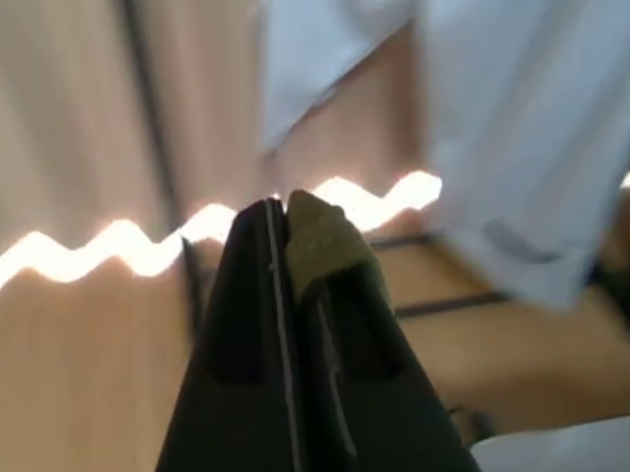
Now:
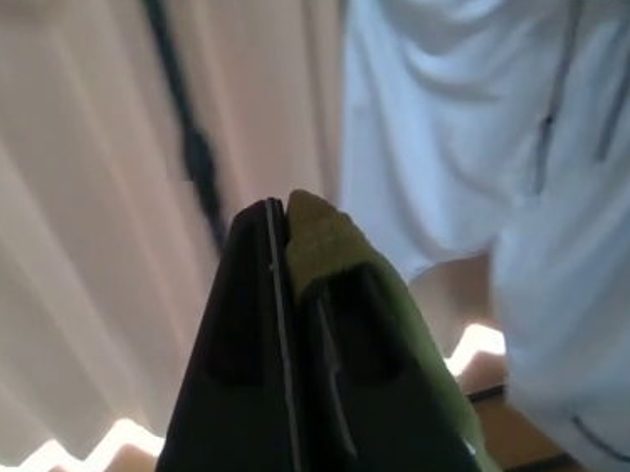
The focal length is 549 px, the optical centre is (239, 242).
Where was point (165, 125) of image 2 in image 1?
out of view
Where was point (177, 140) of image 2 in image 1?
out of view
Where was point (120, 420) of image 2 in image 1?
[30, 233]
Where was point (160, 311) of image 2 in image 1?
[63, 86]
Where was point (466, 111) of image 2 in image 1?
out of view
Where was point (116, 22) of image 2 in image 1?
out of view
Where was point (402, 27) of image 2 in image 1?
out of view
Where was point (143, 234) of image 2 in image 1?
out of view
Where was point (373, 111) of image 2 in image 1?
out of view
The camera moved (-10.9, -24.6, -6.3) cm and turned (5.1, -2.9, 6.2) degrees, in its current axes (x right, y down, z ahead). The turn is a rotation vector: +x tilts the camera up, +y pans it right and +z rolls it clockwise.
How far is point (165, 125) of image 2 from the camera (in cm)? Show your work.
Match in image 1: out of view, so can't triangulate
Depth by eye ≈ 69.4 cm
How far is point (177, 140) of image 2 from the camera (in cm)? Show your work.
Match in image 1: out of view, so can't triangulate
Depth by eye ≈ 71.3 cm
